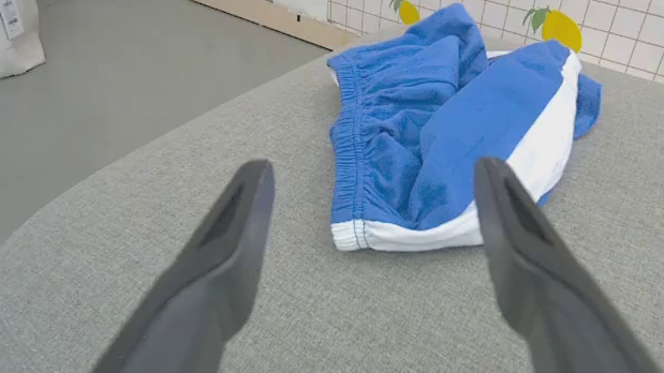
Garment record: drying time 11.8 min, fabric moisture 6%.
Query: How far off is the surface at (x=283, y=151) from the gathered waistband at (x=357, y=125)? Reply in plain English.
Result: The distance from the gathered waistband at (x=357, y=125) to the surface at (x=283, y=151) is 2.7 in.
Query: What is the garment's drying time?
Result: 11.8 min
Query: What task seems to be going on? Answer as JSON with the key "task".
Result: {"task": "picking up or folding a garment"}
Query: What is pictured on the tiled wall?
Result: The white tiles have yellow lemon-like fruits with green leaves on them.
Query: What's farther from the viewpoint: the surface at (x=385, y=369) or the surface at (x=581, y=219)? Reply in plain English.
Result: Measured from the camera, the farther of the surface at (x=385, y=369) and the surface at (x=581, y=219) is the surface at (x=581, y=219).
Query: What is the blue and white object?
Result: a piece of clothing
